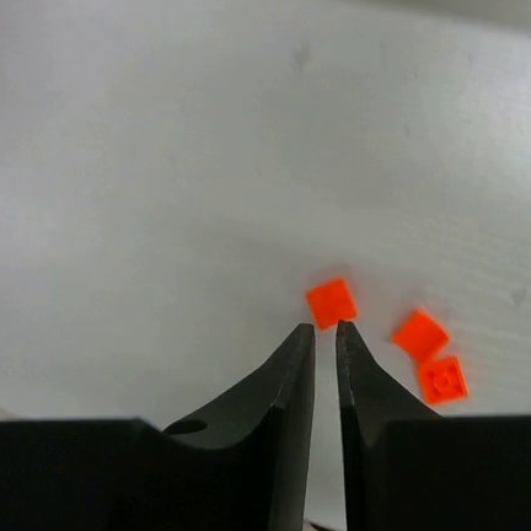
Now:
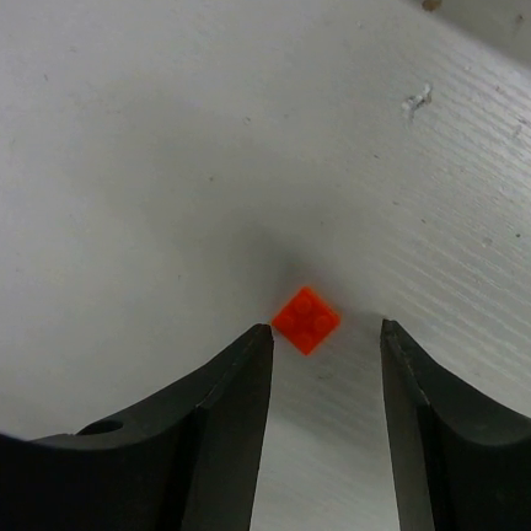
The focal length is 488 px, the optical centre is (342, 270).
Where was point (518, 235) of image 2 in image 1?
[407, 131]
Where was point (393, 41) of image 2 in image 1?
[271, 17]
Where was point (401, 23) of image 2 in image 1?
[272, 3]
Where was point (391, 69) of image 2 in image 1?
[275, 38]
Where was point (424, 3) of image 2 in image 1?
out of view
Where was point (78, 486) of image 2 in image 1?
on the gripper
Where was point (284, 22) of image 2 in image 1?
[191, 31]
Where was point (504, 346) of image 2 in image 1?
[425, 223]
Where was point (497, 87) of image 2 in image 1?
[355, 25]
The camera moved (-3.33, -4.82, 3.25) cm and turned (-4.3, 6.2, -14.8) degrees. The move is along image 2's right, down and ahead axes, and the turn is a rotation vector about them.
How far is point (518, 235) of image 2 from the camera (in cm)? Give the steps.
In image 1: (407, 131)
Lens distortion: small
With the camera's turn undone = (407, 131) rotated by (4.3, -6.2, 14.8) degrees = (394, 108)
Shift in y = 108 − 235 = -127 px
Pixels from centre = 108 − 270 = -162 px
Depth = (focal length × move down − pixels from centre × move ahead) ÷ shift = (488 × (-4.82) − (-162) × 3.25) ÷ (-127) = (-2352.16 − (-526.5)) ÷ (-127) = -1825.66 ÷ (-127) = 14.4 cm
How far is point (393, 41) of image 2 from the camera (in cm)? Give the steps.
In image 1: (271, 17)
Lens distortion: small
With the camera's turn undone = (271, 17) rotated by (4.3, -6.2, 14.8) degrees = (289, -53)
Shift in x = 289 − 393 = -104 px
Pixels from centre = 289 − 342 = -53 px
Depth = (focal length × move right − pixels from centre × move ahead) ÷ shift = (488 × (-3.33) − (-53) × 3.25) ÷ (-104) = (-1625.04 − (-172.25)) ÷ (-104) = -1452.79 ÷ (-104) = 14.0 cm
